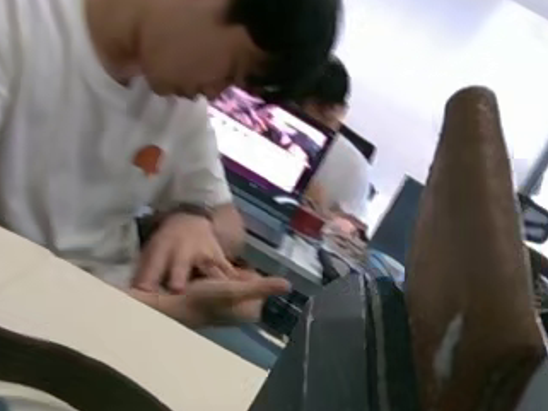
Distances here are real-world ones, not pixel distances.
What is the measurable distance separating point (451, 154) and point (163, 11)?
0.814 meters

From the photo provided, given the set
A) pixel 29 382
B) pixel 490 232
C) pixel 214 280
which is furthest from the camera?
pixel 214 280

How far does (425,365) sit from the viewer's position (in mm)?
64

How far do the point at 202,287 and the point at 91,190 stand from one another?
21.6 centimetres

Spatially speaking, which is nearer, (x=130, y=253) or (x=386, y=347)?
(x=386, y=347)

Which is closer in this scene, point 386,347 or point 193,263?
point 386,347

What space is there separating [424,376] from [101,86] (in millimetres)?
859

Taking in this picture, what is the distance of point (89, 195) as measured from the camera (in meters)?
0.923

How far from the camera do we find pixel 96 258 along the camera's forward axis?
38.08 inches

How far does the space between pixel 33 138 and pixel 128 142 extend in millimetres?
123

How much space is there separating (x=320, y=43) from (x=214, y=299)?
0.329 metres

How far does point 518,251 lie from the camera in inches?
2.28

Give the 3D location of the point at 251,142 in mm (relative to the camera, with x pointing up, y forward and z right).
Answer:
(116, 1293, -38)

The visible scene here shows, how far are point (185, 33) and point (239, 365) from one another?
0.442 meters

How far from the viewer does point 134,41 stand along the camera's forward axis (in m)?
0.857

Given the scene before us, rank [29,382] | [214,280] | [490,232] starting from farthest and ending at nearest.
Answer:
1. [214,280]
2. [29,382]
3. [490,232]

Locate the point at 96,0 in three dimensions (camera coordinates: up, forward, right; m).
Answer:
(0.241, 0.857, -0.206)

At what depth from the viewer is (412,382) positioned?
0.217 ft

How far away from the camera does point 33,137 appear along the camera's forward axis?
0.850m

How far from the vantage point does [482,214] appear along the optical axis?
0.197 feet

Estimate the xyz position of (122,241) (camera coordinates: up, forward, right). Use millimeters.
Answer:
(-52, 986, -210)

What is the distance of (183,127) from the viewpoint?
0.981 meters

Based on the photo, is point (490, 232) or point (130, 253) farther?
point (130, 253)
